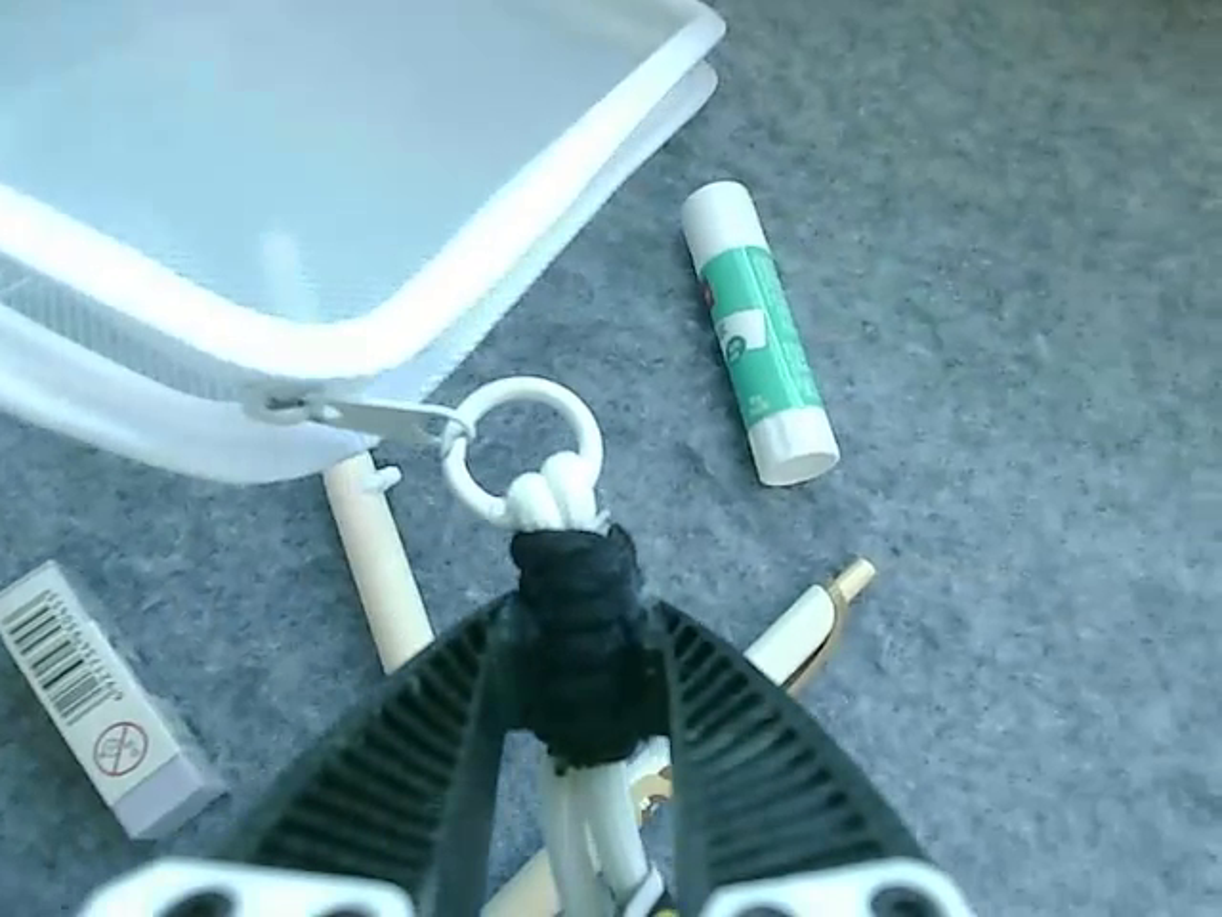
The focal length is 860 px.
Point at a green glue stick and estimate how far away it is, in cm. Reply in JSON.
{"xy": [791, 438], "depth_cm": 20.6}
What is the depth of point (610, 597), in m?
0.114
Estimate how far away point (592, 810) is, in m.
0.118
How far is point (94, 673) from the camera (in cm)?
17.4
